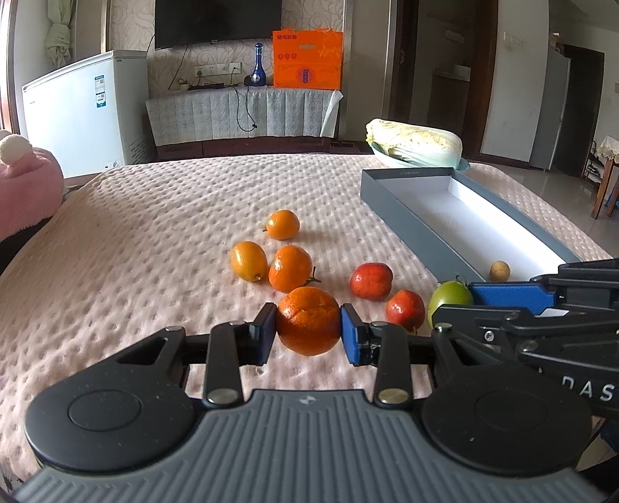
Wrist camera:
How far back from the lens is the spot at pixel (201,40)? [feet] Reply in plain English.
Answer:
The photo places the spot at pixel (201,40) at a depth of 5.2 ft.
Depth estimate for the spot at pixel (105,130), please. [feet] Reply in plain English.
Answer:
The spot at pixel (105,130) appears at a camera distance of 4.3 ft.
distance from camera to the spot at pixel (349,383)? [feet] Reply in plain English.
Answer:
The distance from the camera to the spot at pixel (349,383) comes out to 0.6 ft.
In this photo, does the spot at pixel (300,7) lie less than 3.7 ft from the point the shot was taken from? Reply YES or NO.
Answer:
NO
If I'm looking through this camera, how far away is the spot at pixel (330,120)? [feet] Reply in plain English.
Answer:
The distance between the lens and the spot at pixel (330,120) is 5.5 ft.
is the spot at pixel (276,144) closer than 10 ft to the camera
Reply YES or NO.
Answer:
YES
